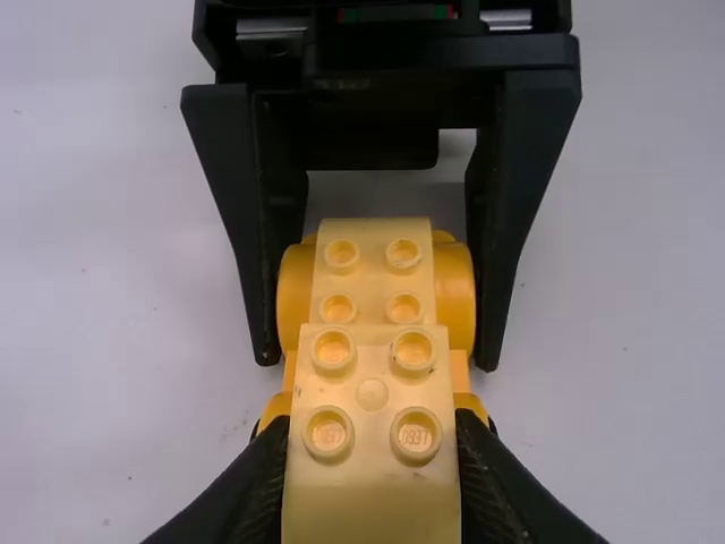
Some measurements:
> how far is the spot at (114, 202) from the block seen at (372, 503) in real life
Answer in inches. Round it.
~7 in
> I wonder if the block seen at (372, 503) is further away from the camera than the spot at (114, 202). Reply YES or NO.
NO
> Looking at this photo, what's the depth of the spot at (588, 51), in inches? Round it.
~9 in
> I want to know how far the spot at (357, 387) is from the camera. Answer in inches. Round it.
~4 in
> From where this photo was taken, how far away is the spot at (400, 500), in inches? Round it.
~3 in
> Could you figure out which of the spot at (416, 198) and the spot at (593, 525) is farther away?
the spot at (416, 198)
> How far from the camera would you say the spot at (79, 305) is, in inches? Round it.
~6 in
